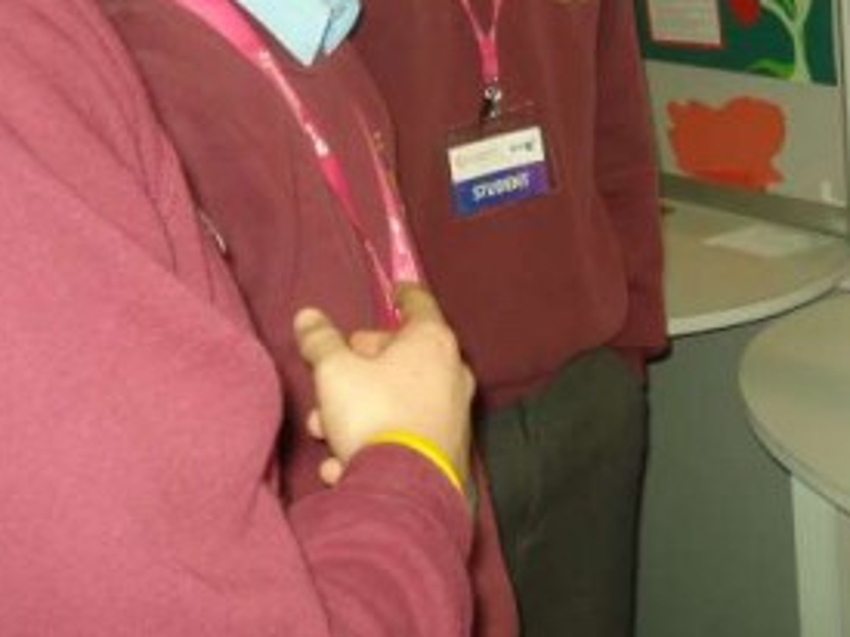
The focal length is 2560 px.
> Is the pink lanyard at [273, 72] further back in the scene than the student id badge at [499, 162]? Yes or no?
No.
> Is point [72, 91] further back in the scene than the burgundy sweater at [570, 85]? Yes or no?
No.
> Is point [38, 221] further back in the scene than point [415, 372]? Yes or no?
No.
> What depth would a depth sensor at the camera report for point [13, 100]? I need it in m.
1.42
